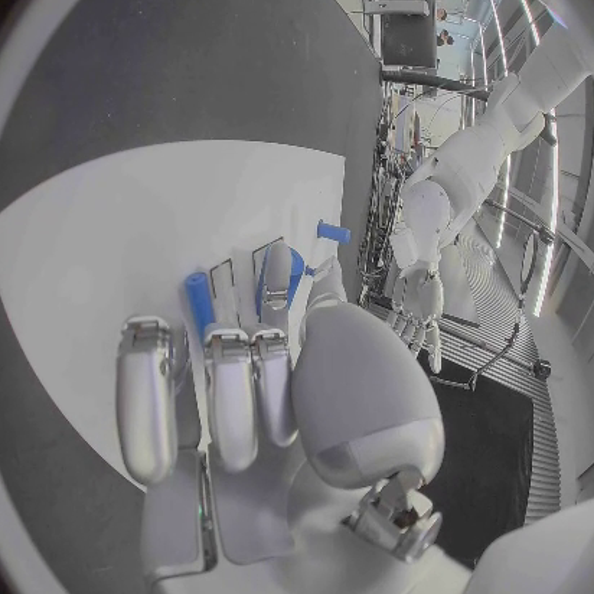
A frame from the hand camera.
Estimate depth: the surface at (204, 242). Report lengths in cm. approx. 12.4cm
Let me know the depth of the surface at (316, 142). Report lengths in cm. approx. 21.5cm
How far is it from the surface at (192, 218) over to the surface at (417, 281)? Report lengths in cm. approx. 35.2cm
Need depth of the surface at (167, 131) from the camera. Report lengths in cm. approx. 8.4cm
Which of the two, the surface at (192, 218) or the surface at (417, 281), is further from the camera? the surface at (417, 281)
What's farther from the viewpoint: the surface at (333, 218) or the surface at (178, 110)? the surface at (333, 218)
